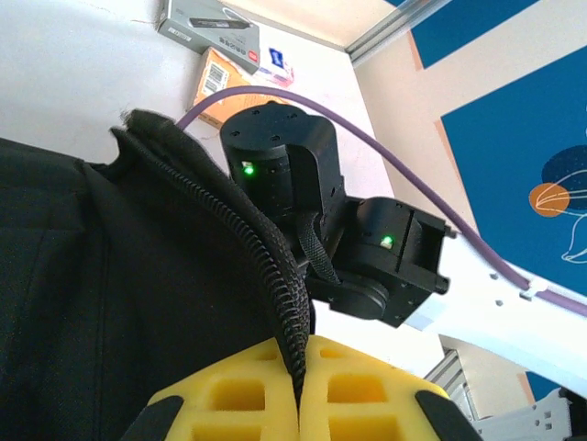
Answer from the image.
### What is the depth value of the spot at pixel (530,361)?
Around 24cm.

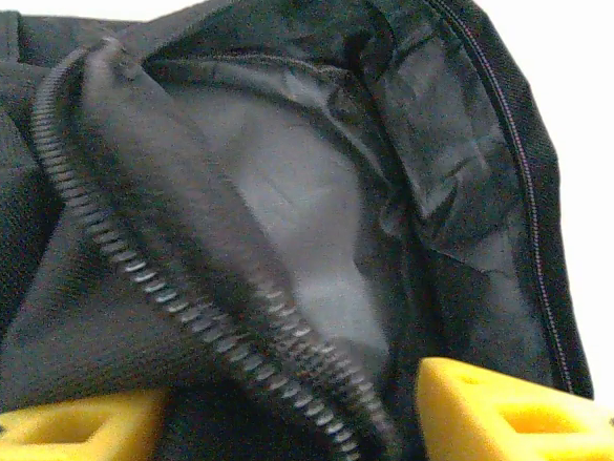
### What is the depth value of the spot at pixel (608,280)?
Around 31cm.

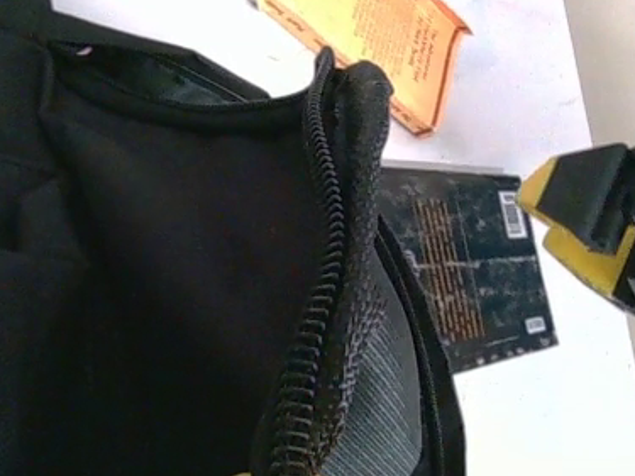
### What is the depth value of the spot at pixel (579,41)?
Around 80cm.

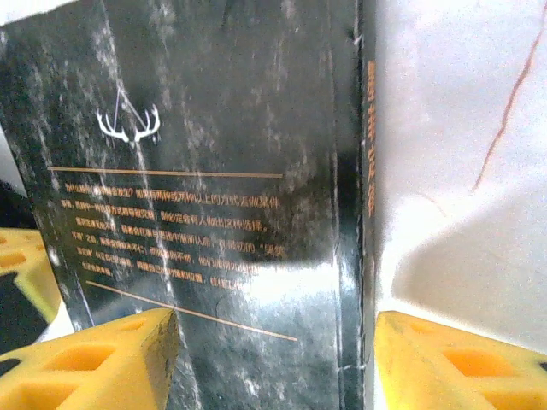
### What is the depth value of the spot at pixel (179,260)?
Around 11cm.

